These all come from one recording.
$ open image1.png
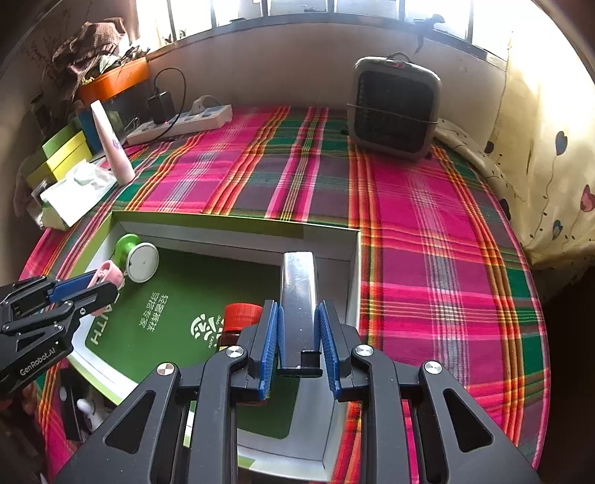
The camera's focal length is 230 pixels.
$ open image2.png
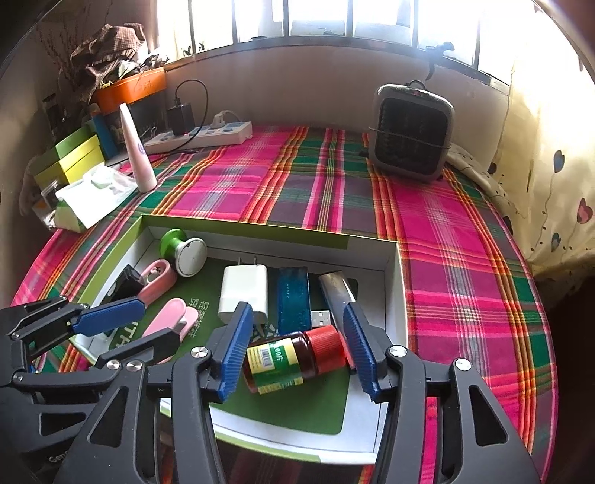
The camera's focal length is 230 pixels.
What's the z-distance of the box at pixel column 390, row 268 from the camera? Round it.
The box at pixel column 390, row 268 sits about 16 cm away.
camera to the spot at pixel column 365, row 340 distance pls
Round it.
8 cm.
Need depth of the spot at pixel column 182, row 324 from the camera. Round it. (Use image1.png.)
Its depth is about 14 cm.
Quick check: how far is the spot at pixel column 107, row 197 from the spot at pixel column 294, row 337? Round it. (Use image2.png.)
Estimated: 36 cm.
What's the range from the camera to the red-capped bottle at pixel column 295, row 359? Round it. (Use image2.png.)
Somewhere near 11 cm.
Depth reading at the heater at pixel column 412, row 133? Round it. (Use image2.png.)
Somewhere near 25 cm.
